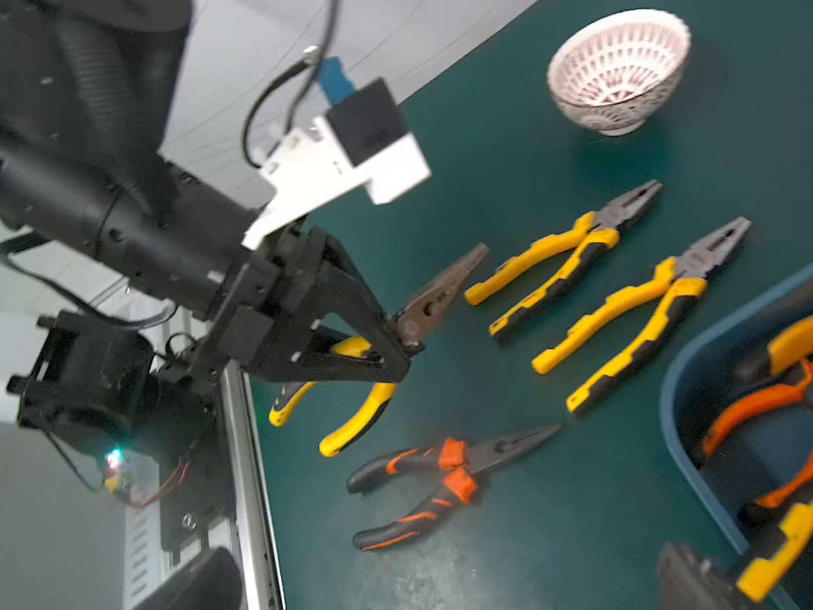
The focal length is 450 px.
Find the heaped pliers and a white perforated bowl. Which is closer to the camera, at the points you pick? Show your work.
Heaped pliers: pixel (597, 230), depth: about 36.4 cm
White perforated bowl: pixel (615, 70), depth: about 42.0 cm
Compare the depths: 36.4 < 42.0
Closer to the camera: heaped pliers
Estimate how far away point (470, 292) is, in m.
0.393
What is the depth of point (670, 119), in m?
0.418
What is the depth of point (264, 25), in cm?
51.3
